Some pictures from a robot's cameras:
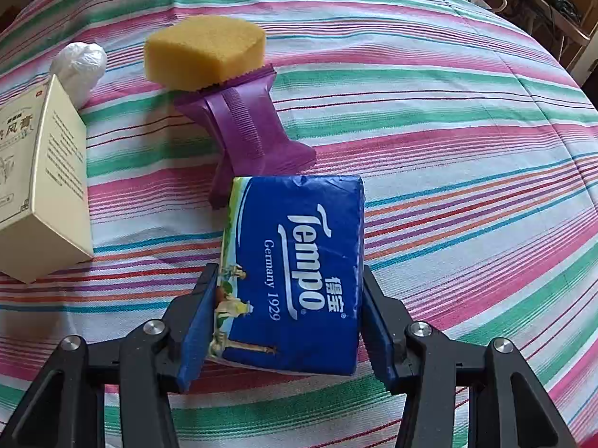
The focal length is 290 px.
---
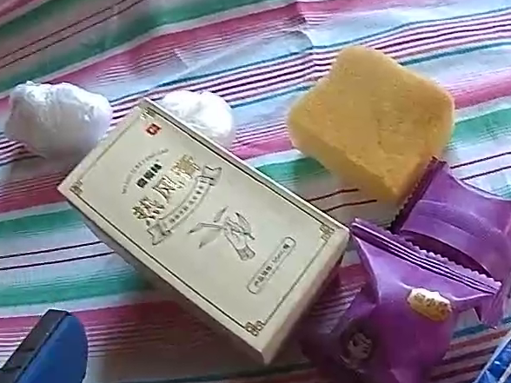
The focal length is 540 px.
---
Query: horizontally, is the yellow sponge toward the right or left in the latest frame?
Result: right
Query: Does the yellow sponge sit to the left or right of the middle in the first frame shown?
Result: left
